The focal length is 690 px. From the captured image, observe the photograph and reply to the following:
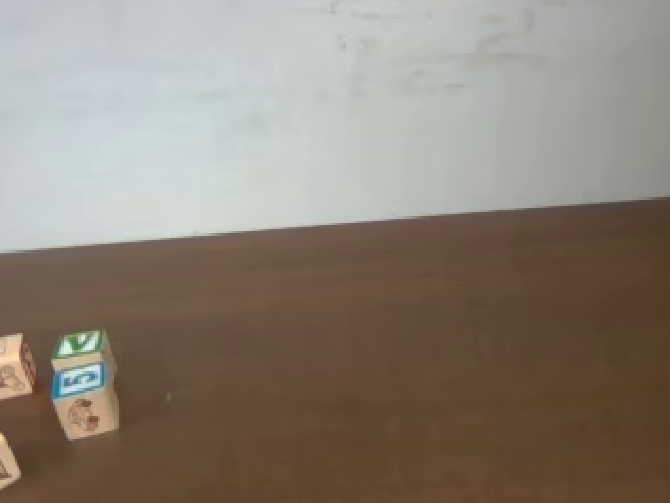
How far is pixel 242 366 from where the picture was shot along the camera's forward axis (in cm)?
44.1

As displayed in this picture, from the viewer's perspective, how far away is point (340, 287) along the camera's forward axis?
20.56 inches

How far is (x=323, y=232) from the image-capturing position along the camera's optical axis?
2.039 feet

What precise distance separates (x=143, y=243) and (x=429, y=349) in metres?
0.319

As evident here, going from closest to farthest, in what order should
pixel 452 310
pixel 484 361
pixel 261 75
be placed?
pixel 484 361 → pixel 452 310 → pixel 261 75

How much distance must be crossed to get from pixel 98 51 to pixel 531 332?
1.337 feet

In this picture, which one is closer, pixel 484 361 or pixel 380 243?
pixel 484 361

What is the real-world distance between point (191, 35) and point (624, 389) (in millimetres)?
416

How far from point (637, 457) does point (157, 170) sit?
0.450 metres

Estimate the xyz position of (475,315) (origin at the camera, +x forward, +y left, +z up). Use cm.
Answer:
(46.9, -9.6, -4.4)

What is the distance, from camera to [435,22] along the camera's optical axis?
556mm

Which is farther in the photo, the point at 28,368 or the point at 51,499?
the point at 28,368

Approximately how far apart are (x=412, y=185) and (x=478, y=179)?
5.8 centimetres

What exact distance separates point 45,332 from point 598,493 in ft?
1.283

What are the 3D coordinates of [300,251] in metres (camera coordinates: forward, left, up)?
(0.589, 0.030, -0.001)

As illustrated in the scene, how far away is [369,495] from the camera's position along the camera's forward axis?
0.328m

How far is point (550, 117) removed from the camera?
0.586 meters

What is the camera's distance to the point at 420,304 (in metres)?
0.491

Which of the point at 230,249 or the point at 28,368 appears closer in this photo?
the point at 28,368

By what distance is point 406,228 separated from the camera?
0.609 meters

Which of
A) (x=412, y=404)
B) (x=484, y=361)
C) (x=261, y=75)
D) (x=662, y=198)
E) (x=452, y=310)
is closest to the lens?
(x=412, y=404)

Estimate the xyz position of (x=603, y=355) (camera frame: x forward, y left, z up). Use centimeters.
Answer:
(41.4, -16.2, -6.3)

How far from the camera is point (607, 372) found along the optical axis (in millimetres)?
399
